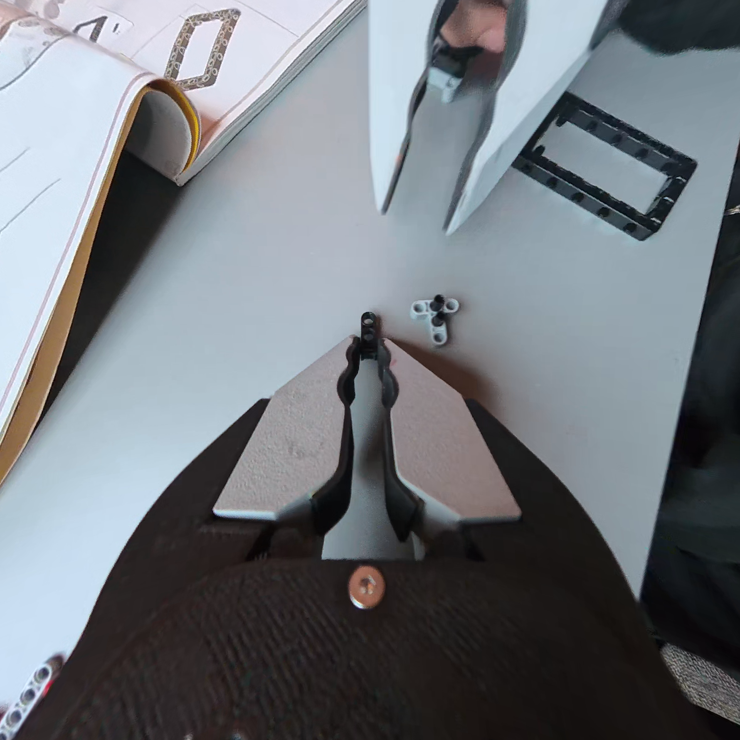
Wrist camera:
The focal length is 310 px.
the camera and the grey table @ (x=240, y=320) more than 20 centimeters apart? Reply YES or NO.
NO

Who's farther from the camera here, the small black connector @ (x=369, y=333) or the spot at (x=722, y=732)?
It would be the spot at (x=722, y=732).

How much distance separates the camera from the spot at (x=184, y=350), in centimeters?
It's roughly 15.5 centimeters from the lens.

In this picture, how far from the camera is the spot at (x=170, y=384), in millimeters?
152 millimeters, roughly.

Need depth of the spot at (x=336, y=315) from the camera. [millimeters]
161 millimeters, roughly.

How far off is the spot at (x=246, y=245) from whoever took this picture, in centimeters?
16.8 centimeters from the camera.

